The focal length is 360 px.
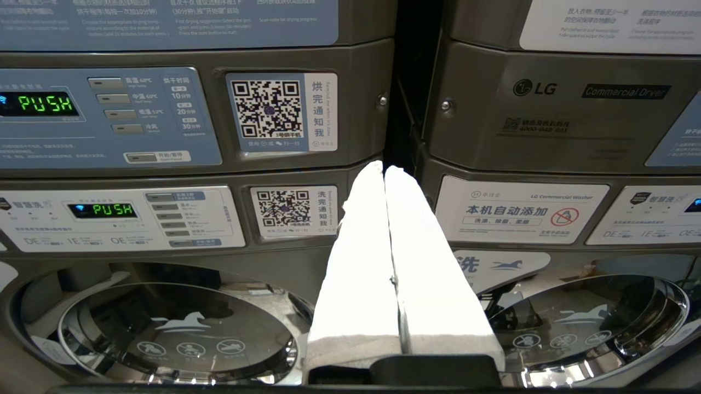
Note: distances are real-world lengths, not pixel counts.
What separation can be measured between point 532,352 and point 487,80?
0.63 m

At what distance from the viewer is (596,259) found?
500mm

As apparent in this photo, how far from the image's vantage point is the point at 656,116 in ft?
1.13

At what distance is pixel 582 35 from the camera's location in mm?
293

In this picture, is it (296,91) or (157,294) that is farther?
(157,294)

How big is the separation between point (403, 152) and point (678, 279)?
510 millimetres

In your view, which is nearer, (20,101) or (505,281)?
(20,101)

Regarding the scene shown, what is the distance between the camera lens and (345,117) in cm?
35.1

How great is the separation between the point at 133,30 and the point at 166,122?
0.08m

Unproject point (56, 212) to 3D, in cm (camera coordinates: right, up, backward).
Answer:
(-33.9, -1.5, -40.7)

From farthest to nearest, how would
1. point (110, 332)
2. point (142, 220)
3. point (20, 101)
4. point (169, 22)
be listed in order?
point (110, 332) > point (142, 220) > point (20, 101) > point (169, 22)

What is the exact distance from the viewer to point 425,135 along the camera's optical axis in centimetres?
40.5

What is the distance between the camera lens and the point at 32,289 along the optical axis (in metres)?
0.54

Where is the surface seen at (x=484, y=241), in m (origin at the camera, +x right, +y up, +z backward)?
(0.178, -0.056, -0.476)

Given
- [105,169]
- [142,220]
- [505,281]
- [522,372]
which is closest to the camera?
[105,169]

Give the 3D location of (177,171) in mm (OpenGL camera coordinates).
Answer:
(-181, 29, -371)

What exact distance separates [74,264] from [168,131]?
28.6 centimetres

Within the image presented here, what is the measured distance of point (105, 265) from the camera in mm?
496

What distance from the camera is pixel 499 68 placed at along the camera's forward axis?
0.32m

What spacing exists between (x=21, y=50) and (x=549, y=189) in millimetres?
518

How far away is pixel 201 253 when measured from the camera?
1.521 feet

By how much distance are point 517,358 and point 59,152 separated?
32.56 inches

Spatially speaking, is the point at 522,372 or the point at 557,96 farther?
the point at 522,372
